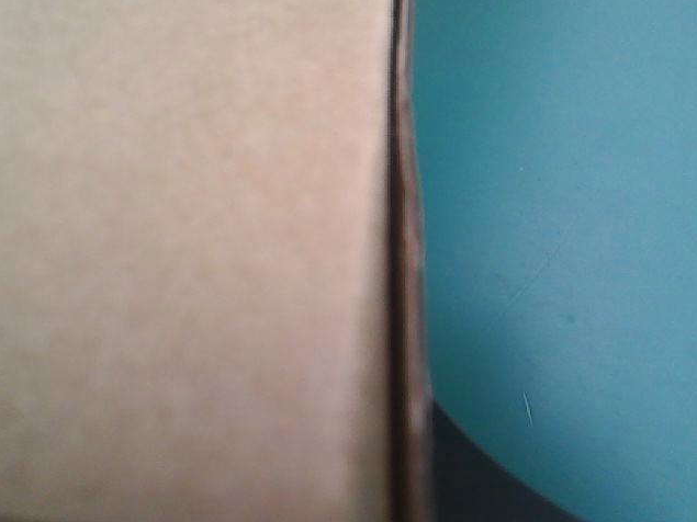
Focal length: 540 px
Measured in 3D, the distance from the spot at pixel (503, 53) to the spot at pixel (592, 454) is 170 millimeters.
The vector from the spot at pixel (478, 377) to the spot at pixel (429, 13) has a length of 174 millimeters.
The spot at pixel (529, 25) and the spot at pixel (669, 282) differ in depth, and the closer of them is the spot at pixel (669, 282).
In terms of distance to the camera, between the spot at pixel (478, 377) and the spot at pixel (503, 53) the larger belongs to the spot at pixel (503, 53).
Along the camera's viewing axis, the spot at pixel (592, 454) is 190 millimeters out.
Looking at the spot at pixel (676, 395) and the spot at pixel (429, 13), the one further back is the spot at pixel (429, 13).
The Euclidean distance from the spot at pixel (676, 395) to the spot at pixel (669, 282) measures 39 millimeters.
